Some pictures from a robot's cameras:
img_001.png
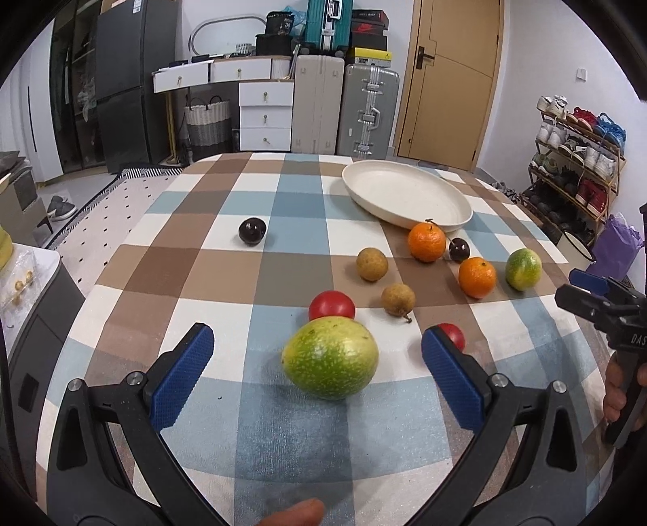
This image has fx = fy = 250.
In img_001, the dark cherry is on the right.
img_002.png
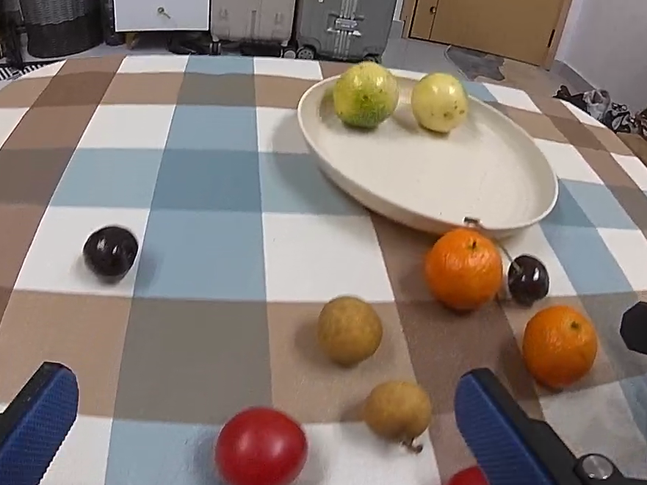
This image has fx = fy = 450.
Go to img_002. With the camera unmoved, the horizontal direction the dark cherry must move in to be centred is right.
